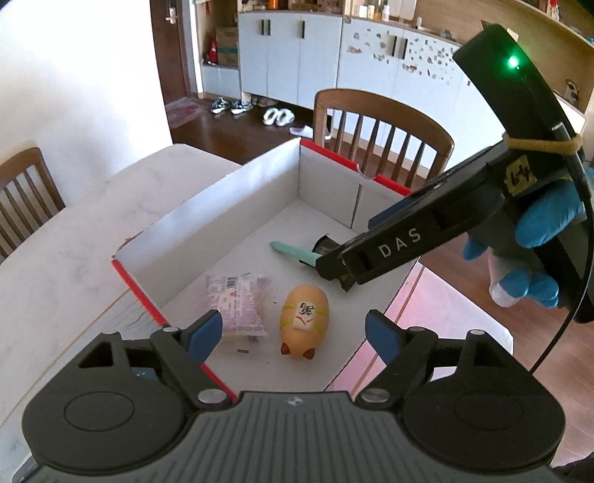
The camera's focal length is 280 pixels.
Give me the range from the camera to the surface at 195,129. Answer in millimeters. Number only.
2121

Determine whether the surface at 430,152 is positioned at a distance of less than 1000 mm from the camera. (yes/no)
No

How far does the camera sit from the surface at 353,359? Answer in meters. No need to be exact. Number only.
0.28

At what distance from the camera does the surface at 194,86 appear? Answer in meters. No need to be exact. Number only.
2.49

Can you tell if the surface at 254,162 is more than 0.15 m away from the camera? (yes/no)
Yes

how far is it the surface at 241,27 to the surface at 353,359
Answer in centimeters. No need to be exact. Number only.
251

